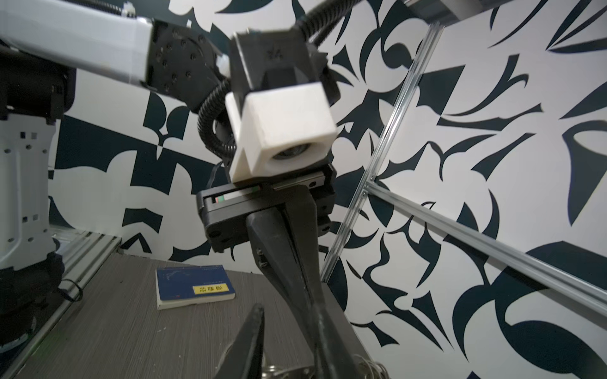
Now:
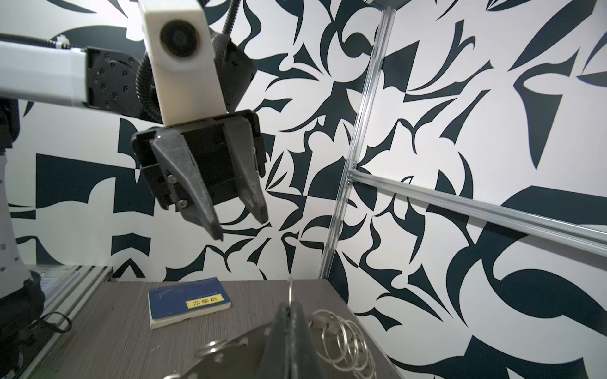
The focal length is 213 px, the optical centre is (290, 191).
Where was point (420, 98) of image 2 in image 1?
[456, 125]
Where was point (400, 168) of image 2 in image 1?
[422, 191]
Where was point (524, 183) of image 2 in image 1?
[555, 237]
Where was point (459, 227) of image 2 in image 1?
[477, 264]
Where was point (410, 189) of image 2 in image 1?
[429, 214]
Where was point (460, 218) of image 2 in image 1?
[479, 255]
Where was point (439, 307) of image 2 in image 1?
[442, 337]
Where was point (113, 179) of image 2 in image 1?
[134, 152]
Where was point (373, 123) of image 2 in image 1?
[399, 139]
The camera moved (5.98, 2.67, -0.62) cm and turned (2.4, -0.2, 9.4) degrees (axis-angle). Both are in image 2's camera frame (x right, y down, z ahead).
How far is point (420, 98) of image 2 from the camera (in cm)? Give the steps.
Match in image 1: (456, 125)
Lens distortion: small
Without the rotation = (456, 125) rotated by (-2.4, 0.2, -9.4) degrees = (443, 109)
Shift in x = 443 - 420 = 23 px
Pixels from centre = 443 - 290 = 153 px
Depth = (focal length · move right - pixels from centre · move ahead) / shift = (213 · 5.98 - 153 · (-0.62)) / 23 = (1273.74 - (-94.86)) / 23 = 1368.6 / 23 = 59.5 cm
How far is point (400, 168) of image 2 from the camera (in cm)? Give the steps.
Match in image 1: (422, 191)
Lens distortion: small
Without the rotation = (422, 191) rotated by (-2.4, 0.2, -9.4) degrees = (422, 178)
Shift in x = 422 - 400 = 22 px
Pixels from centre = 422 - 290 = 132 px
Depth = (focal length · move right - pixels from centre · move ahead) / shift = (213 · 5.98 - 132 · (-0.62)) / 22 = (1273.74 - (-81.84)) / 22 = 1355.58 / 22 = 61.6 cm
